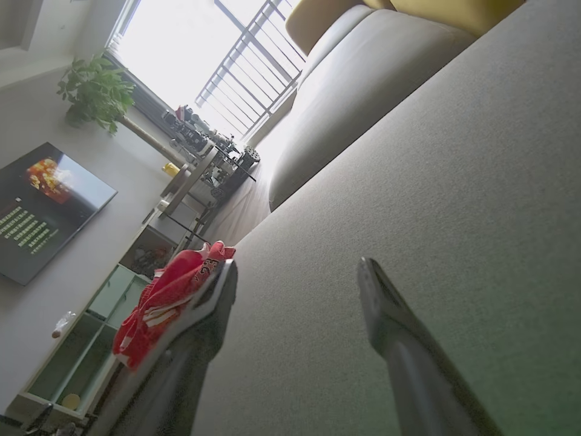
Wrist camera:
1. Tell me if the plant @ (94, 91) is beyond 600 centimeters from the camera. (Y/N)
N
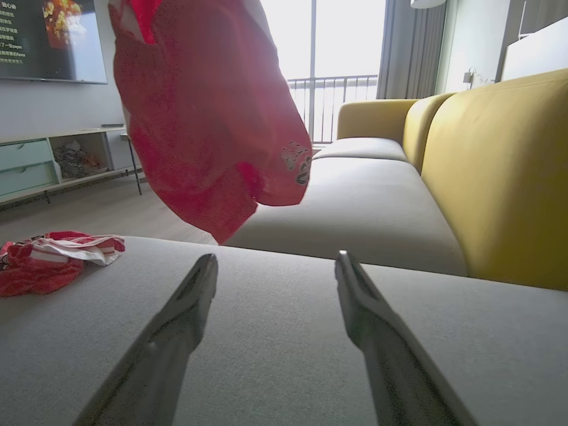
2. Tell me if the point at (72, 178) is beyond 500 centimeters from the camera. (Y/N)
N
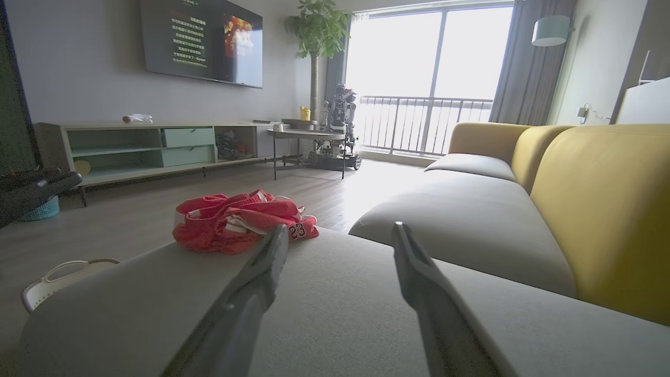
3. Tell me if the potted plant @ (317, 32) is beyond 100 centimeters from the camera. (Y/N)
Y
